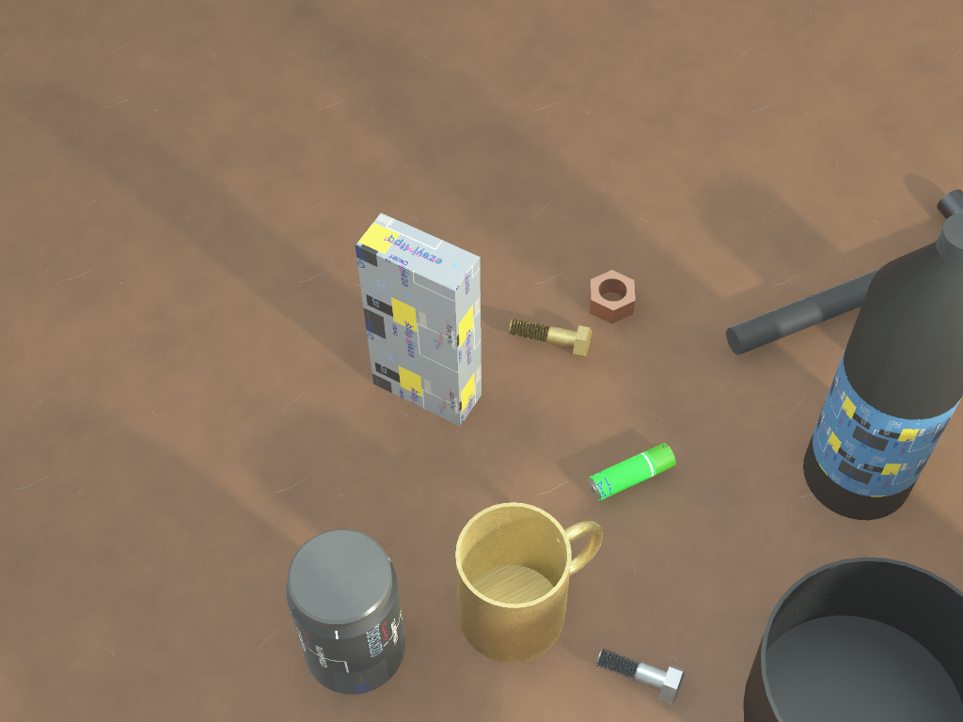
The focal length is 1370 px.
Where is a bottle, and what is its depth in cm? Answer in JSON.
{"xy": [892, 383], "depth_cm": 93.9}
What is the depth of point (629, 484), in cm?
110.0
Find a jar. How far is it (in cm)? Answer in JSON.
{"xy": [346, 611], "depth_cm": 91.3}
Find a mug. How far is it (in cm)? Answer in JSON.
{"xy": [517, 572], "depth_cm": 106.7}
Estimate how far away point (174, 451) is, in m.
1.135
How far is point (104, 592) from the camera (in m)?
1.065
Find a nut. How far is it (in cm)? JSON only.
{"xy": [614, 286], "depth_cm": 121.4}
